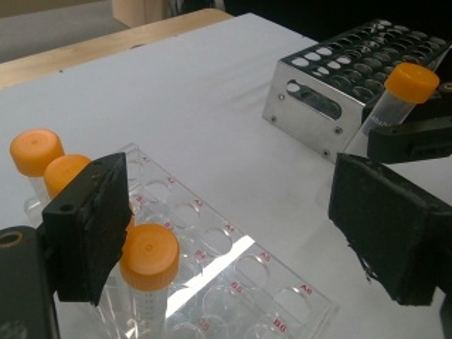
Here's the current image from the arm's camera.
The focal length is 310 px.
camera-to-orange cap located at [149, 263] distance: 10.0 cm
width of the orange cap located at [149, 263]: 1.8 cm
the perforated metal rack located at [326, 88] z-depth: 29.2 cm
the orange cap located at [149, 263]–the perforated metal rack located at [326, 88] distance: 26.0 cm
